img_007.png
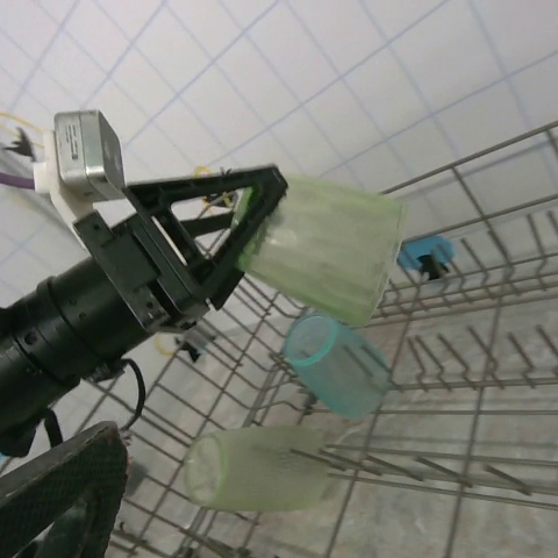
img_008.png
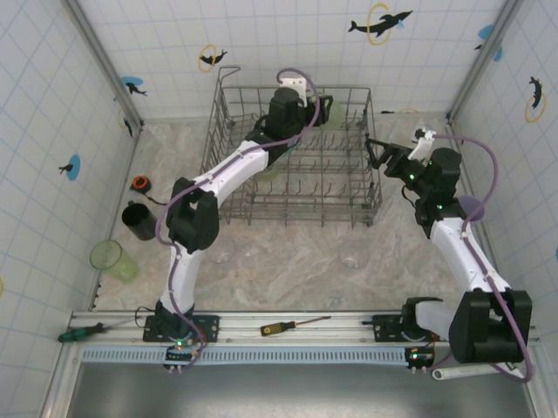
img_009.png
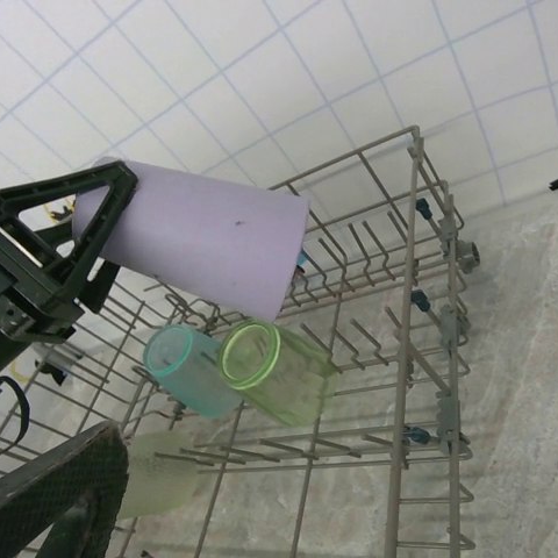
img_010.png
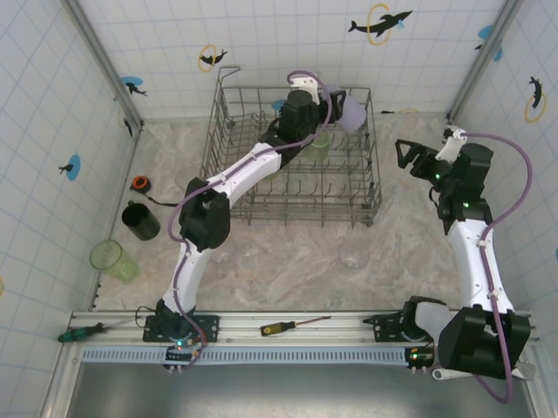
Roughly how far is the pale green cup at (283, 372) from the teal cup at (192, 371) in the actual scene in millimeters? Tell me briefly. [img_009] I'd say 109 mm.
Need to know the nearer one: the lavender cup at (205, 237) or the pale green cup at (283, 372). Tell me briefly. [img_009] Should be the lavender cup.
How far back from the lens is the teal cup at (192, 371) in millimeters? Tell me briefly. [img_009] 436 mm, roughly.
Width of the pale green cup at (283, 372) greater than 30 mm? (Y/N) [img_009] Y
